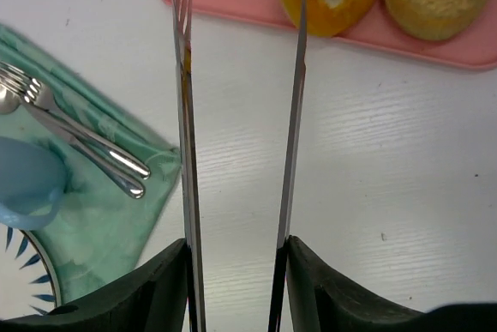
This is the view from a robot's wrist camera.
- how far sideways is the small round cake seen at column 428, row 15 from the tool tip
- right by 12.7 centimetres
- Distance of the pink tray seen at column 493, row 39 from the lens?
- 24.8 centimetres
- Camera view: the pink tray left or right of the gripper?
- right
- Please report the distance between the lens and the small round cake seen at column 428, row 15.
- 22.7 centimetres
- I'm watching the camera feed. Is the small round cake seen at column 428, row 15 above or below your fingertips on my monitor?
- above
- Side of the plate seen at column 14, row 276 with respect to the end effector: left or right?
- left
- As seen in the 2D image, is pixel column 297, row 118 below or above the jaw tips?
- above
